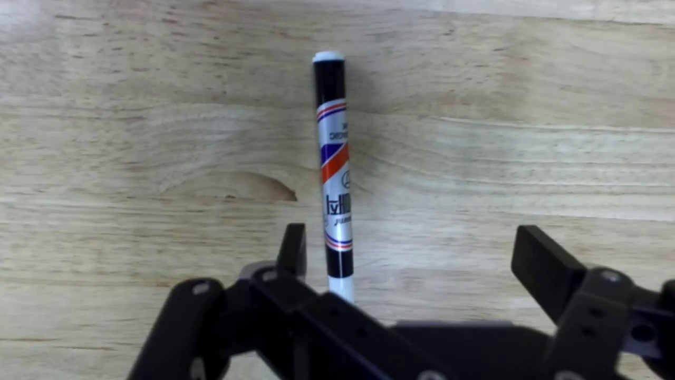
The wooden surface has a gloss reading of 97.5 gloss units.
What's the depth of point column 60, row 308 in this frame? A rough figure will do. 24 cm
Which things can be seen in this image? A marker, a wooden surface and a black gripper.
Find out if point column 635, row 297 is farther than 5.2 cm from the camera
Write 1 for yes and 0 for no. 1
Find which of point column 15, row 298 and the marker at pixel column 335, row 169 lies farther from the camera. point column 15, row 298
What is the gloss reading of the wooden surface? The wooden surface has a gloss reading of 97.5 gloss units.
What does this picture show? A robot gripper's black fingers reach over a light wooden surface where a single item lies.
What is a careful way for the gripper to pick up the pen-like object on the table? Grip it gently around the middle.
